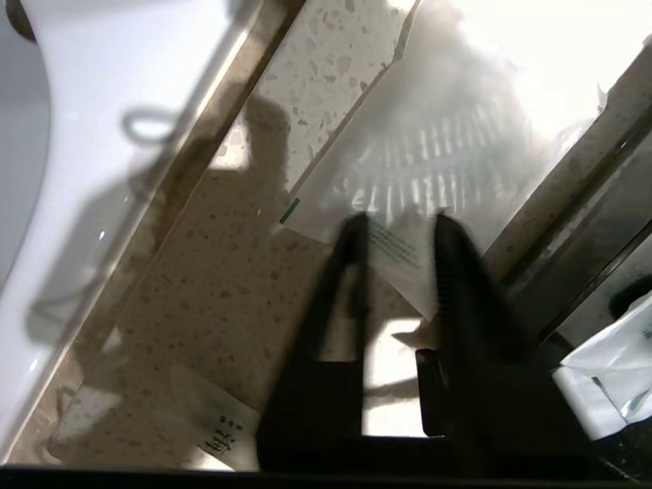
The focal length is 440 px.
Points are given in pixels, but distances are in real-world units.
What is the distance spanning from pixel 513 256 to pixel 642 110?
0.068m

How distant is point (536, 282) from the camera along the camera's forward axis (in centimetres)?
16.0

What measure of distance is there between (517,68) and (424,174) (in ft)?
0.159

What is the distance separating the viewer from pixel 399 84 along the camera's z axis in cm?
15.2

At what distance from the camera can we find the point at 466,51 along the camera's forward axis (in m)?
0.147

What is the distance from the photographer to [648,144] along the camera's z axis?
14.5 centimetres

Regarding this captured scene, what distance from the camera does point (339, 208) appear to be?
0.164 meters

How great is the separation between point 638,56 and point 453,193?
7.8 centimetres

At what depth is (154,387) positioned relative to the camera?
19.4 centimetres

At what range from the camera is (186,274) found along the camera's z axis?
18.0 cm

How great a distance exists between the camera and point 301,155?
164mm

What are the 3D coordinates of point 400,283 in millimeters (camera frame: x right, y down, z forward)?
(29, 15, 167)

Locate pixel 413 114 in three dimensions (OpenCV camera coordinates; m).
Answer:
(0.031, -0.046, 0.153)
